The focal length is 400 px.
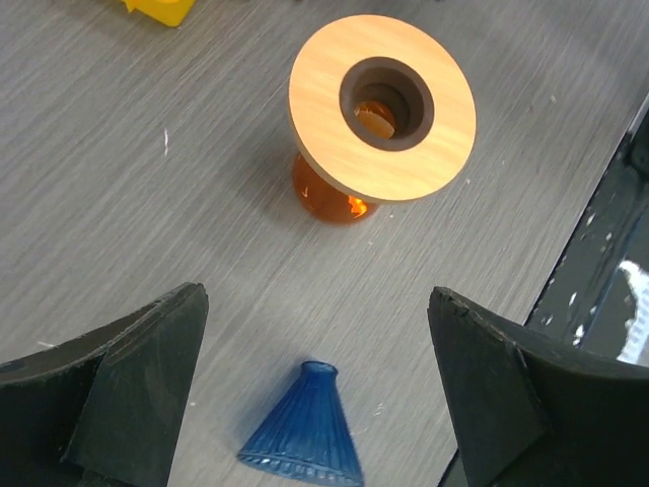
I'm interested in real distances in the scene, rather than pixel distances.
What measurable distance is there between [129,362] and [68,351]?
0.012m

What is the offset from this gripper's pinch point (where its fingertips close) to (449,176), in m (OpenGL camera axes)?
(0.078, 0.060, -0.091)

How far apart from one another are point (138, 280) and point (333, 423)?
0.190 metres

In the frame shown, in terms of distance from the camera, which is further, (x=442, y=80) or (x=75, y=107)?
(x=75, y=107)

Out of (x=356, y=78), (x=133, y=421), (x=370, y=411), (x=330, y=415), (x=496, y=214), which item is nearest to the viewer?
(x=133, y=421)

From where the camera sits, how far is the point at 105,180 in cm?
32.9

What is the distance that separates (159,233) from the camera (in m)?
0.332

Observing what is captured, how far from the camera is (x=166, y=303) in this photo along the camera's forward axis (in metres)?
0.120

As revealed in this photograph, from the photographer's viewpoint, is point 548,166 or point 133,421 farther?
point 548,166

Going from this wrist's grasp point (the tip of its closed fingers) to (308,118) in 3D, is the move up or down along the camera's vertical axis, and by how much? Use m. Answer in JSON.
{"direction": "up", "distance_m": 0.090}

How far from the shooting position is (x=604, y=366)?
74mm

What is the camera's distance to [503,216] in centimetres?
41.1

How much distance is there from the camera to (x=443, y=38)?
432mm

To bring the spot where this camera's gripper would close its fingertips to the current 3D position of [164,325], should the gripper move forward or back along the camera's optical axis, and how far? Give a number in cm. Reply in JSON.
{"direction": "back", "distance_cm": 4.0}

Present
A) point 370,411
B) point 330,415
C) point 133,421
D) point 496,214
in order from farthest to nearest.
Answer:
point 496,214 > point 370,411 > point 330,415 > point 133,421

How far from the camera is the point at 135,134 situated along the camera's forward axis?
341mm

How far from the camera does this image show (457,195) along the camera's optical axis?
40.2 cm

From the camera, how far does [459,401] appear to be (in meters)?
0.117

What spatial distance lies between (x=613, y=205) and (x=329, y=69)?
391 millimetres

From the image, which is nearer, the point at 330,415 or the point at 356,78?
the point at 356,78

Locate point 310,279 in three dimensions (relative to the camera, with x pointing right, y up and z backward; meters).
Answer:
(-0.013, -0.030, -0.354)

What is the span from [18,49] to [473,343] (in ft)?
1.375

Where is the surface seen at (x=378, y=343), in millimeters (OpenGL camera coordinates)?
(48, -88, -359)

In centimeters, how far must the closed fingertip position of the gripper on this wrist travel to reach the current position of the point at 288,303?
20.2

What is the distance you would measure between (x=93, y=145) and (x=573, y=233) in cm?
48.1

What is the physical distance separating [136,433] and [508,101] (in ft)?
1.542

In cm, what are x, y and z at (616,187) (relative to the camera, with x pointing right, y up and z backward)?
(33.3, 6.7, -45.1)
